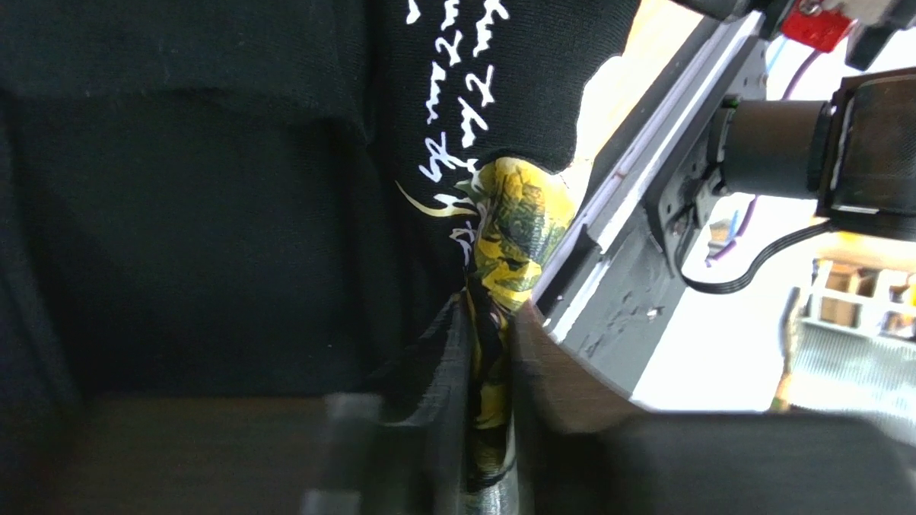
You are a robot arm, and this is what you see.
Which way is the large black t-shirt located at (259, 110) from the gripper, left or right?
Left
